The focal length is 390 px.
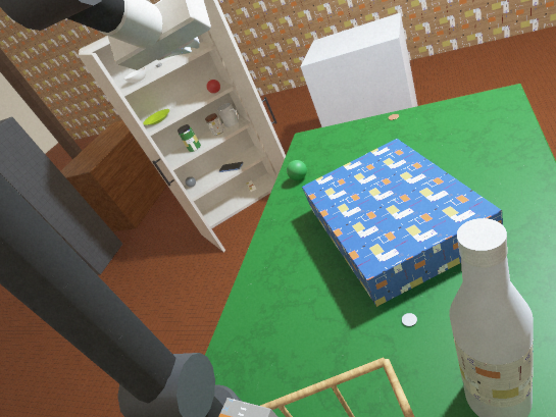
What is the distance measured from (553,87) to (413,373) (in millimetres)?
2251

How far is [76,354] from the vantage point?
1892mm

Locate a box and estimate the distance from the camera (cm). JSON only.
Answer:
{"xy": [395, 217], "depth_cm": 55.4}

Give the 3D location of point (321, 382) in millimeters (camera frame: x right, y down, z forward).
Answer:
(38, 151, 337)

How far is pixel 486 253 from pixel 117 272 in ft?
7.65

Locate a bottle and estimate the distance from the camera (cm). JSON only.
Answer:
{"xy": [492, 327], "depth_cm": 28.4}

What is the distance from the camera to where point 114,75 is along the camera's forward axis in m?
1.92

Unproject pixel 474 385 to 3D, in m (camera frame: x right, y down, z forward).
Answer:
(0.175, 0.158, 0.343)

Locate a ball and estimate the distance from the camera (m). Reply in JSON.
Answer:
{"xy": [296, 170], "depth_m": 0.803}

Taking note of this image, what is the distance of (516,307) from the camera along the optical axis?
281 mm

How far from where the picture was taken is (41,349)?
202.4 cm

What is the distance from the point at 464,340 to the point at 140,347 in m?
0.28

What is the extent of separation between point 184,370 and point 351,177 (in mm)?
416

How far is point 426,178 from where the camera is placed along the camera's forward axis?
0.59m

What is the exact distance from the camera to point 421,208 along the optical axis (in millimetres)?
548

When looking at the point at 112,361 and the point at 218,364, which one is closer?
the point at 112,361

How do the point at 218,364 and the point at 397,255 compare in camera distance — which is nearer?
the point at 397,255

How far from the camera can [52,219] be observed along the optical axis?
2123 millimetres

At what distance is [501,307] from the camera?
277 mm
